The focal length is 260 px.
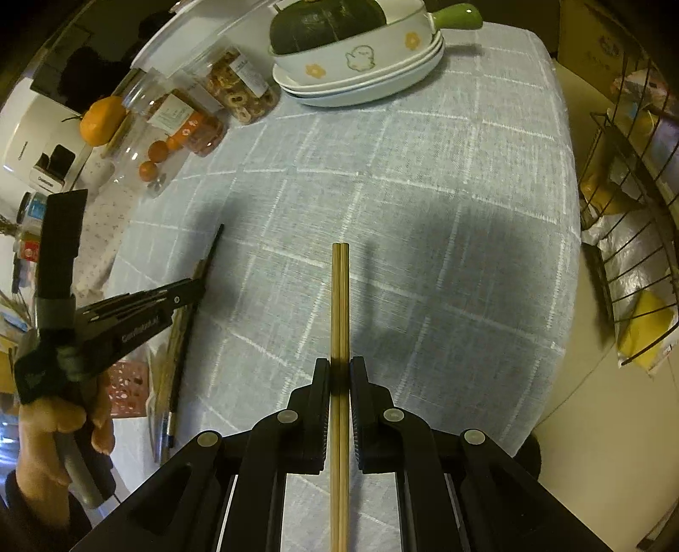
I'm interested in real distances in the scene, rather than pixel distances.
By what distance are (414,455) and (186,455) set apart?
68 millimetres

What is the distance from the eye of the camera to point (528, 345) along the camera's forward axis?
0.382 ft

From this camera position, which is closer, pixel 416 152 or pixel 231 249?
pixel 416 152

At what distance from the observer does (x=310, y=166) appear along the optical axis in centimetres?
19.6

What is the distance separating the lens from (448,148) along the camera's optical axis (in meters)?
0.152

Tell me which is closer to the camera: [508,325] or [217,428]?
[508,325]

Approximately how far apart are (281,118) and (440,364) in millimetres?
274

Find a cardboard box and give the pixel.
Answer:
(594, 38)

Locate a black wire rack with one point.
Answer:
(627, 237)

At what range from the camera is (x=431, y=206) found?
151 millimetres

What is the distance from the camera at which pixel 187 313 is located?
0.220 m

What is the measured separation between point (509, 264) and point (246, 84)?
0.295 meters

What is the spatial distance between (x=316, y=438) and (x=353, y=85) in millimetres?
225

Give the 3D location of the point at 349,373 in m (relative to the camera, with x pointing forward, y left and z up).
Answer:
(0.118, -0.004, -0.034)

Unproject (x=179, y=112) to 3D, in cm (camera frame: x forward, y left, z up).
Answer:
(19.9, 18.6, 21.3)

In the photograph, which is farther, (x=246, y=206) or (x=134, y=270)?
(x=134, y=270)

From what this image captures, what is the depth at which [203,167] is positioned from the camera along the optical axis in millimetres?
267

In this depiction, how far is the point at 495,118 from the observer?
0.139m

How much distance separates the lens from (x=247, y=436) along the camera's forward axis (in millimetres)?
75
